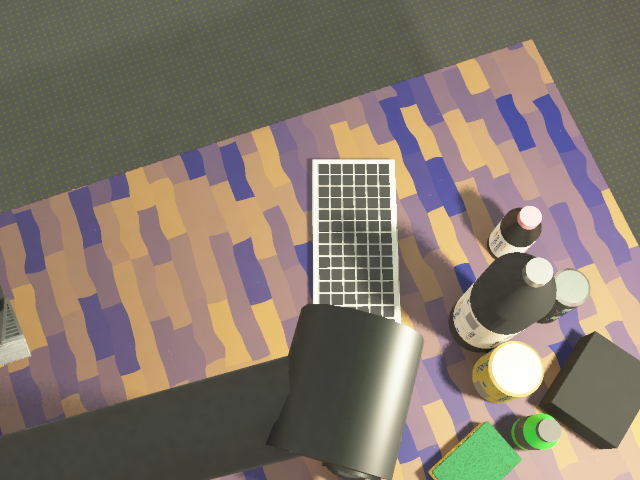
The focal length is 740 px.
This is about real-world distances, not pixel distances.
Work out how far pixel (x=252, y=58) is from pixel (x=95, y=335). Roughly 48.9 in in a straight line.
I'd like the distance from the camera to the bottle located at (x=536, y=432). I'd estimate 38.1 in.
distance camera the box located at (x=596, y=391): Roughly 39.9 in from the viewpoint.
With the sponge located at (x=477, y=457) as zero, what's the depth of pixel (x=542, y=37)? Estimated 45.4 in.
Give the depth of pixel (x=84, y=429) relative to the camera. I'd estimate 17.3 in.
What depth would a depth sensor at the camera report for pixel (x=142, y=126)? Pixel (x=142, y=126) sits about 81.2 in away.
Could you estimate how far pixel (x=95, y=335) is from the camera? It's 43.0 in away.
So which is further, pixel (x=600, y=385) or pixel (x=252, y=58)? I'd go with pixel (x=252, y=58).
